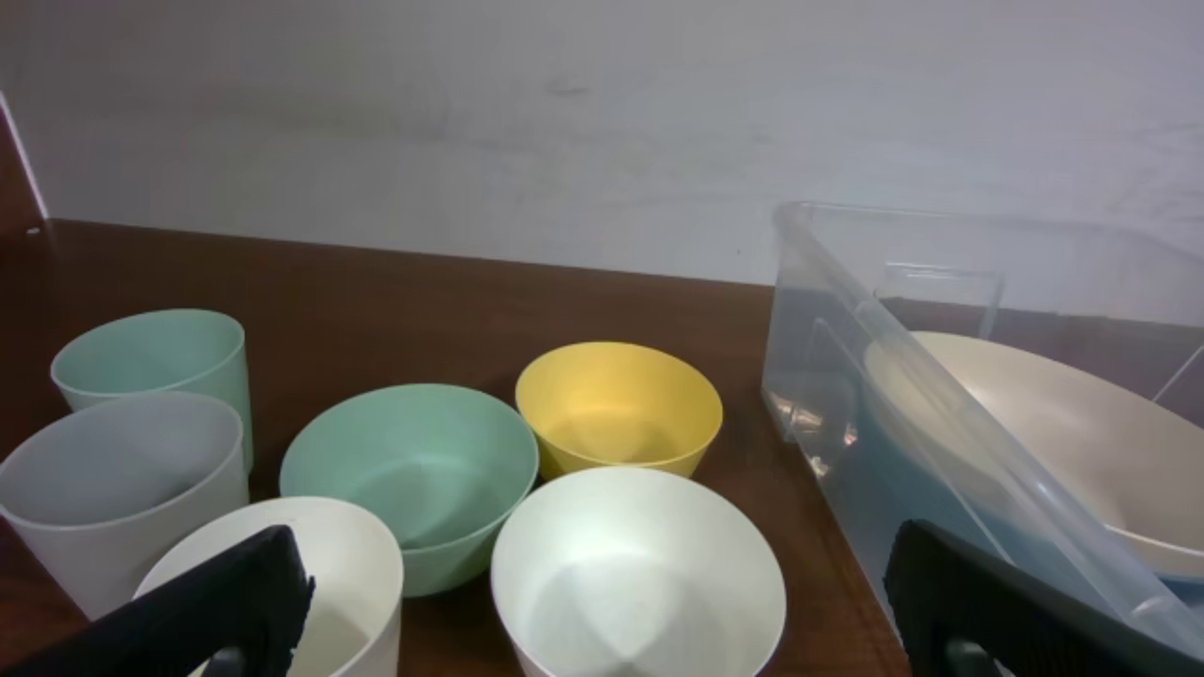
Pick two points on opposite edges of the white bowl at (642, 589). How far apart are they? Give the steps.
Physical size ≈ 11.6 cm
Opposite edges: (491, 571), (779, 571)
Size in the image = 779 - 491 = 288 px
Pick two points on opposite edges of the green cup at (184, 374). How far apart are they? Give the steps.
Physical size ≈ 8.2 cm
Opposite edges: (77, 336), (249, 398)
Size in the image = √((249 - 77)² + (398 - 336)²) = 183 px
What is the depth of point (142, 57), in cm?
53.5
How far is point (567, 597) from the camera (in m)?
0.277
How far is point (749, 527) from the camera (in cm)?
26.7
